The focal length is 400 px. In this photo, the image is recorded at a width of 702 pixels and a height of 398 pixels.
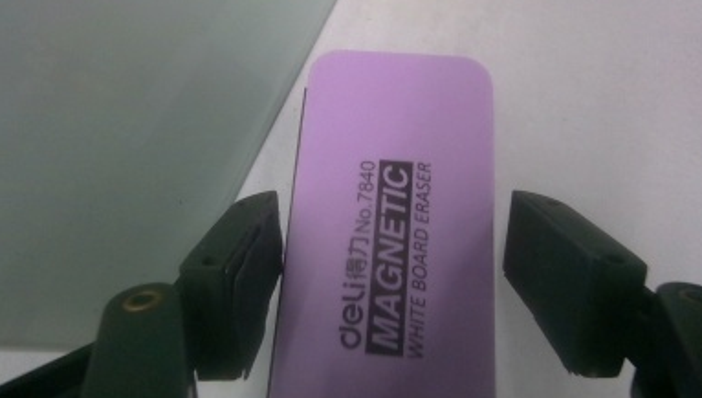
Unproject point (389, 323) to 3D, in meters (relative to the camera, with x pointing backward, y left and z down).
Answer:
(-0.079, -0.008, 0.025)

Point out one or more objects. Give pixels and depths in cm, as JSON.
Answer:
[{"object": "eraser", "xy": [398, 215], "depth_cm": 8.4}]

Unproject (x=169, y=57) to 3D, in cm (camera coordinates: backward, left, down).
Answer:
(-9.6, 4.4, -3.4)

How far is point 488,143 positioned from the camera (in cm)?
8.7

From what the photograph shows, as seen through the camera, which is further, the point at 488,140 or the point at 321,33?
the point at 321,33

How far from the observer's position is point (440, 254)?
8.2cm

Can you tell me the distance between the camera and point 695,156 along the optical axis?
0.428 feet

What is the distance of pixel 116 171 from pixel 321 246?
52 millimetres

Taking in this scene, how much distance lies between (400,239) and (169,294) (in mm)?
44

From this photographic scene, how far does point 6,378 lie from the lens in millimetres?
113

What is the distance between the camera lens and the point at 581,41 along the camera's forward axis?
14.1cm

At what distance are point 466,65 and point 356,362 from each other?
0.235 feet

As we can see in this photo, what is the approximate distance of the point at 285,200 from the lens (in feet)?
0.418

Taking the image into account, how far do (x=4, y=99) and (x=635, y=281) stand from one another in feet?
0.373

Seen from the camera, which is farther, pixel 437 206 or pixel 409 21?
pixel 409 21

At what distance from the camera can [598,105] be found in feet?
0.443

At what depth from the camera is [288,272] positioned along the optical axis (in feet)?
0.269

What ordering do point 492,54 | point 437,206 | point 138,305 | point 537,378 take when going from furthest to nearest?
point 492,54, point 537,378, point 437,206, point 138,305
